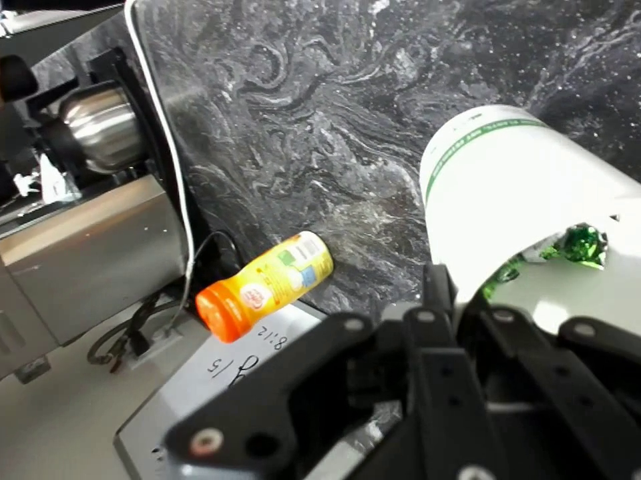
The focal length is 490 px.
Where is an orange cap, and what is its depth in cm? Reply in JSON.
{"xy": [224, 312], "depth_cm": 55.4}
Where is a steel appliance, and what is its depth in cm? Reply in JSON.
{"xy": [87, 259], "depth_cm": 81.6}
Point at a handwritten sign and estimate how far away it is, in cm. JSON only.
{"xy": [220, 373], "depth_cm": 71.7}
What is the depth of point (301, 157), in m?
0.578
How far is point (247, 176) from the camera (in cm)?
71.4
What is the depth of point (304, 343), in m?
0.115
